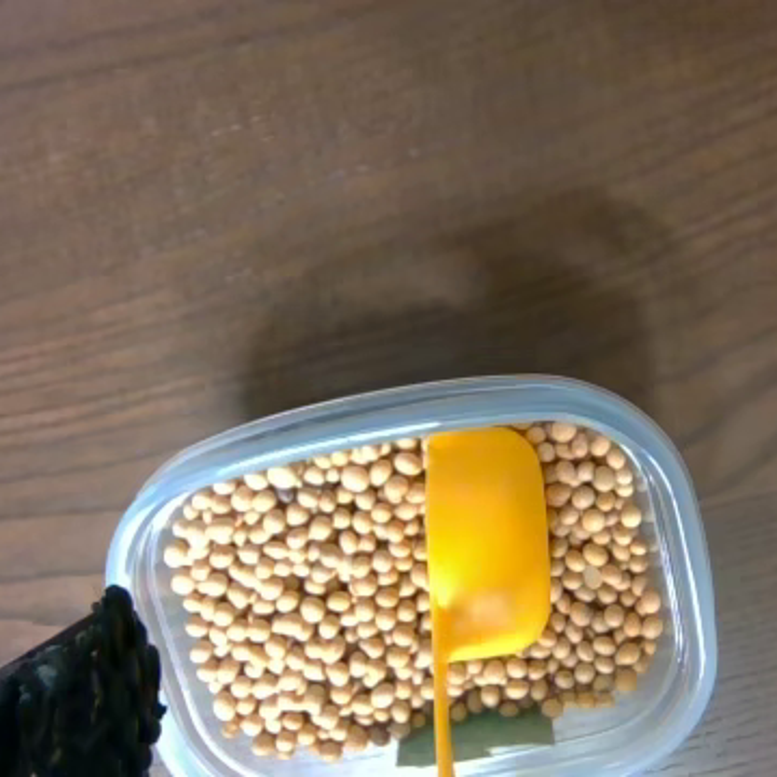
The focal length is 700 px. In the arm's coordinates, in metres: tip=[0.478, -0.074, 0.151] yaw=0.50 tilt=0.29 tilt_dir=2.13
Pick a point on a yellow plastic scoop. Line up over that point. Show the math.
Yellow plastic scoop: at (484, 497)
Where the gripper would land: (482, 469)
Error right in the image ~ 0.001 m
Error up in the image ~ -0.007 m
Image right, in the arm's axes = (cos(yaw), sin(yaw)) = (cos(0.50), sin(0.50)) = (0.878, 0.479)
Image up, in the arm's axes = (-sin(yaw), cos(yaw)) = (-0.479, 0.878)
Move = error right * image right + error up * image up = 0.001 * (0.878, 0.479) + (-0.007) * (-0.479, 0.878) = (0.004, -0.006) m
New position = tip + move = (0.478, -0.074) + (0.004, -0.006) = (0.482, -0.080) m
Distance to move = sqrt(0.004**2 + (-0.006)**2) = 0.007 m
Lined up to begin with (within 0.02 m)? 0.007 < 0.02, so yes
